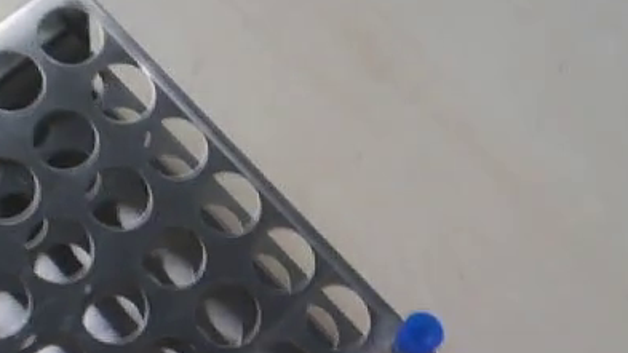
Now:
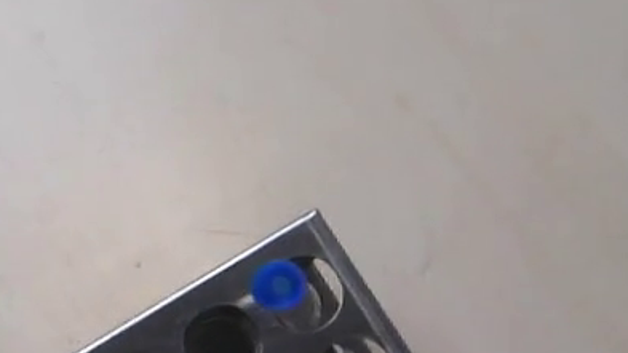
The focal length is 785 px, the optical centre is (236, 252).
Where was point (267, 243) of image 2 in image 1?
[38, 9]
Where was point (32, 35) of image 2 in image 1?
out of view
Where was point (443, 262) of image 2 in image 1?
[208, 69]
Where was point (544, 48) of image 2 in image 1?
out of view
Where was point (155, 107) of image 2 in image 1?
out of view
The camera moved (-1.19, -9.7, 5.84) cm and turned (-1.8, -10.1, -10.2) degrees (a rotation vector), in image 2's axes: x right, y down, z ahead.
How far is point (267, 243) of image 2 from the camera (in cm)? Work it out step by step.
Same point in image 1: (38, 9)
Lens distortion: small
With the camera's turn undone = (38, 9) rotated by (1.8, 10.1, 10.2) degrees = (226, -31)
Parallax in y = -31 - 243 = -274 px
Pixels from centre = -31 - 252 = -283 px
Depth = (focal length * move down - pixels from centre * move ahead) / parallax = (785 * (-9.7) - (-283) * 5.84) / (-274) = (-7614.5 - (-1652.72)) / (-274) = -5961.78 / (-274) = 21.8 cm
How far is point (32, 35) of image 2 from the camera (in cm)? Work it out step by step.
Same point in image 1: out of view, so can't triangulate
Estimated depth: about 31.8 cm
